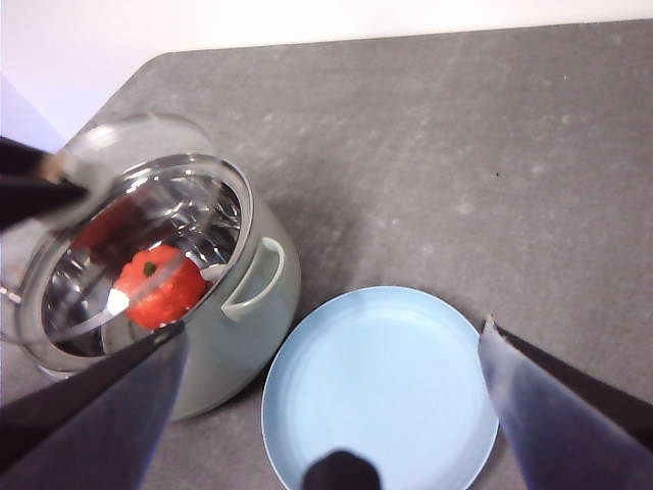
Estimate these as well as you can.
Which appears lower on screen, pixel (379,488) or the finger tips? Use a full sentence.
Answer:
Pixel (379,488) is lower in the photo.
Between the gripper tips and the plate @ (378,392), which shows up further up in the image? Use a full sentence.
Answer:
In the image, the gripper tips appear further up.
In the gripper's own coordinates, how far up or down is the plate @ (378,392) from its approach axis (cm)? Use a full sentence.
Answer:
For the arm to point straight at the plate @ (378,392), its up/down shift in the end effector's frame is 19.3 cm down.
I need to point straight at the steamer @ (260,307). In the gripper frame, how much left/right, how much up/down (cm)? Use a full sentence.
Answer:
In the tool frame, pointing the fingers straight at the steamer @ (260,307) calls for a shift of 6.1 cm left and 11.7 cm down.
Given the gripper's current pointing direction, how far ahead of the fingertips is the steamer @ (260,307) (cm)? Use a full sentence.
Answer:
The forward offset of the steamer @ (260,307) from the gripper's fingertips along the gripper's axis is 22.4 cm.
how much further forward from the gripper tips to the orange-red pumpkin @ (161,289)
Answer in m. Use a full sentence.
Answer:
The approach depth from the fingertips to the orange-red pumpkin @ (161,289) is about 0.262 m.
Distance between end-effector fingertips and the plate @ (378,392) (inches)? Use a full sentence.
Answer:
The plate @ (378,392) lies roughly 11.3 in from the fingertips.
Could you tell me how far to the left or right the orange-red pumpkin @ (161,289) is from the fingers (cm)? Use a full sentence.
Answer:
The lateral move that lines the hand up with the orange-red pumpkin @ (161,289) is 15.7 cm left.
